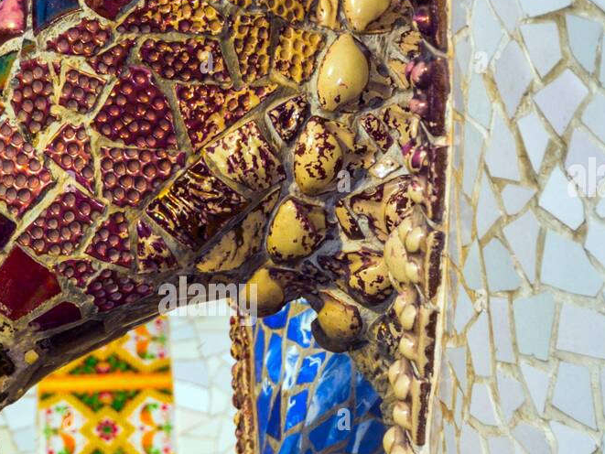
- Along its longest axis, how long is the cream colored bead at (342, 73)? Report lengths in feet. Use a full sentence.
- The longest measurement of the cream colored bead at (342, 73) is around 0.2 feet.
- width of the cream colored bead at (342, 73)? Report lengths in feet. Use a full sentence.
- The real-world width of the cream colored bead at (342, 73) is close to 0.1 feet.
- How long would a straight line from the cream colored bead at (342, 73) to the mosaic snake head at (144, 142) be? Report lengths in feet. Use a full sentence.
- Between the cream colored bead at (342, 73) and the mosaic snake head at (144, 142), the distance is 0.5 feet.
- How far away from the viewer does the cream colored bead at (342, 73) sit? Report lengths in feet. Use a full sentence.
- Relative to the camera, the cream colored bead at (342, 73) sits at a depth of 5.6 feet.
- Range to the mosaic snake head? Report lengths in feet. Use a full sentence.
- The camera sees the mosaic snake head at a depth of 5.6 feet.
